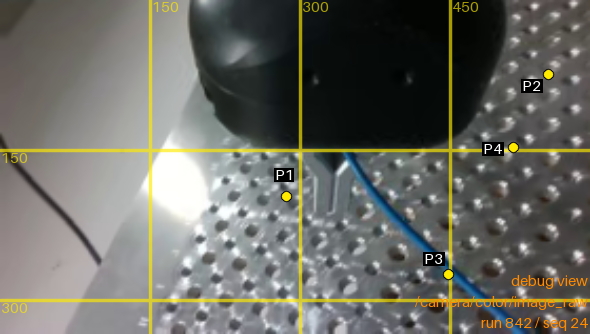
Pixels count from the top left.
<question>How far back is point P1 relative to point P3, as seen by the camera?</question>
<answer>6 cm.</answer>
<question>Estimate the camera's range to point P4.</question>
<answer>21 cm.</answer>
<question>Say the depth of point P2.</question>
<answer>23 cm.</answer>
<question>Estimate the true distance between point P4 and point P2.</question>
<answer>5 cm.</answer>
